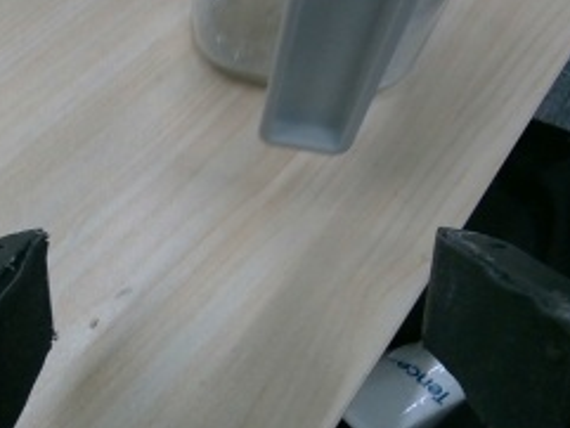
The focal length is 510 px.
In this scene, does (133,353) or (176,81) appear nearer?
(133,353)

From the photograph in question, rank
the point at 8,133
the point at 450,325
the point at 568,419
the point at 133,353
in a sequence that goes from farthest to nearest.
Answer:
1. the point at 8,133
2. the point at 133,353
3. the point at 450,325
4. the point at 568,419

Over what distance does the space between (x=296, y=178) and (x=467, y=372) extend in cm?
7.3

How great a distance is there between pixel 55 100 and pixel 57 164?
0.076 feet

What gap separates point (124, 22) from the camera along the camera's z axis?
0.542ft

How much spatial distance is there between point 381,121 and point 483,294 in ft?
0.282

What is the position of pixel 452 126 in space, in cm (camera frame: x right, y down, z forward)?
(5.0, -2.6, 16.6)

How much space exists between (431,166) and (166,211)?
77mm

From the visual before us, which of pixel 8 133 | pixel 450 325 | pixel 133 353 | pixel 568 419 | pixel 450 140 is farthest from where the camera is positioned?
pixel 450 140

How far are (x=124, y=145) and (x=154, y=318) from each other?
0.052m

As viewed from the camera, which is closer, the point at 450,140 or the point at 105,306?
the point at 105,306

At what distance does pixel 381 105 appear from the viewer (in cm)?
16.5

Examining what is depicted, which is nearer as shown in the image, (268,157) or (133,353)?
(133,353)

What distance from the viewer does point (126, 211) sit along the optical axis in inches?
5.24

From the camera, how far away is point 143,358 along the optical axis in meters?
0.116

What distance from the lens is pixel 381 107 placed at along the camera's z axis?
0.165 metres

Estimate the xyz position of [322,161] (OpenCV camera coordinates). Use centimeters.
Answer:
(1.0, -1.5, 15.2)

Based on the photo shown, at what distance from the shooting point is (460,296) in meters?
0.093

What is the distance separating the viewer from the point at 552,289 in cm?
8.0

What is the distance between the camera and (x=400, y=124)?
16.3 cm

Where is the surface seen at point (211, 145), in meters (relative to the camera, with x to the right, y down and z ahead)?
(-0.022, -0.020, 0.148)

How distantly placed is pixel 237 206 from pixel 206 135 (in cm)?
2.5

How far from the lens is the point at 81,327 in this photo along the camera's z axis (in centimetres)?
11.7
